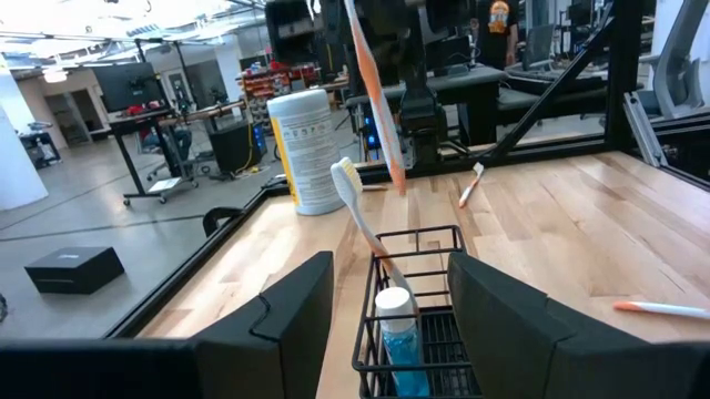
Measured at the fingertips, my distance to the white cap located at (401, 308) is 0.13m.
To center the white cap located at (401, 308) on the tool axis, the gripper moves 0.02m to the right and 0.09m down.
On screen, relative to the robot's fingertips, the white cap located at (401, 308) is lower.
